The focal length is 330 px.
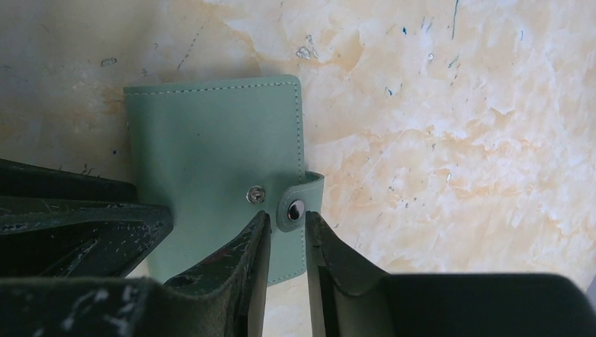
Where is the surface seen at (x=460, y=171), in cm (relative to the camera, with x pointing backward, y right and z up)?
(-23.6, 11.7, -0.2)

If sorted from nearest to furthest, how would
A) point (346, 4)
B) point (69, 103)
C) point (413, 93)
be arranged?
point (69, 103), point (346, 4), point (413, 93)

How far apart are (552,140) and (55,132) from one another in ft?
1.133

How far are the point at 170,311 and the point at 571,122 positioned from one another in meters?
0.352

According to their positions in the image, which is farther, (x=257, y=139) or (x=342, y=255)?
(x=257, y=139)

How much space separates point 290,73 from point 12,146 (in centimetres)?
11.9

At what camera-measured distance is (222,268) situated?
0.083 meters

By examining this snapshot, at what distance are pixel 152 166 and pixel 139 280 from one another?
104 millimetres

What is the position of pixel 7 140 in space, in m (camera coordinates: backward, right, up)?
(-0.123, -0.110, 0.011)

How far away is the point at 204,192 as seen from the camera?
142 mm

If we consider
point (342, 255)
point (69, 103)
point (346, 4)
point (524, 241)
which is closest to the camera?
point (342, 255)

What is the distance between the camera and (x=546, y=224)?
308 mm

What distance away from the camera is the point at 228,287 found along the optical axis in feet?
0.219

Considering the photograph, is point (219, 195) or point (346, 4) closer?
point (219, 195)

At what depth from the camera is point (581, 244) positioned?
35.1 cm

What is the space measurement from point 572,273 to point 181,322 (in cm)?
46.0

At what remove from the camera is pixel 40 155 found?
12.9cm

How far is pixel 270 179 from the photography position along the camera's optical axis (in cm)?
15.4

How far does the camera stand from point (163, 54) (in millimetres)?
138

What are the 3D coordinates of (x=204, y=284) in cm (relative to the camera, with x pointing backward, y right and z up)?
(-6.9, -2.0, -2.5)

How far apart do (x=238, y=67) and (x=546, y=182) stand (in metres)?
0.288

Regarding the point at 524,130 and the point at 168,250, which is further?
the point at 524,130

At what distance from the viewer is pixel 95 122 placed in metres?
0.134
